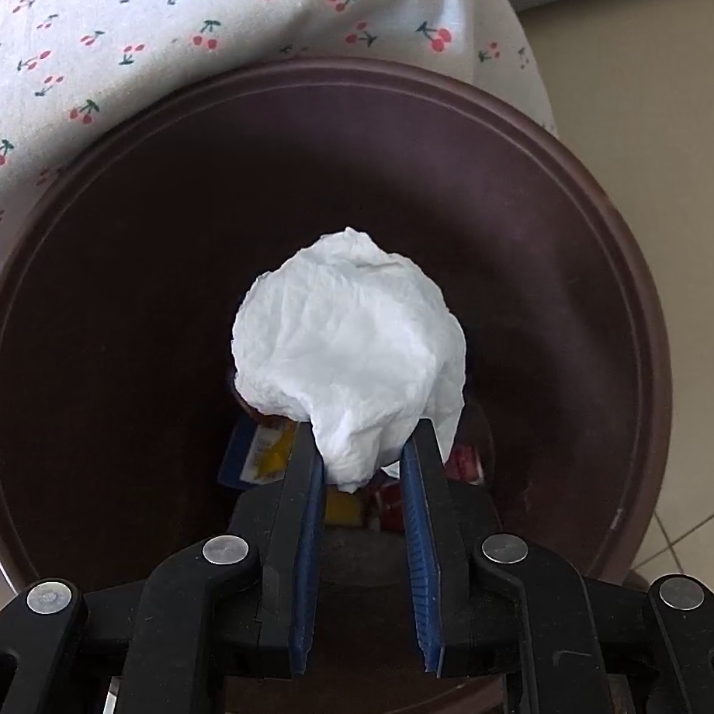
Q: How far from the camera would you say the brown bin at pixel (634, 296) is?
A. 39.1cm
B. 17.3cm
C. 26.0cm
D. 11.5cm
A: B
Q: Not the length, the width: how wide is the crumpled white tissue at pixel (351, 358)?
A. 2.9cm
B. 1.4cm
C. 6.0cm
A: C
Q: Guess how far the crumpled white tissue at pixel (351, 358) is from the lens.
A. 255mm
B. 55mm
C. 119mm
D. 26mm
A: C
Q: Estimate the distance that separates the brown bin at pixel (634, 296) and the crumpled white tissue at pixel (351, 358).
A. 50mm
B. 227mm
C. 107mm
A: C
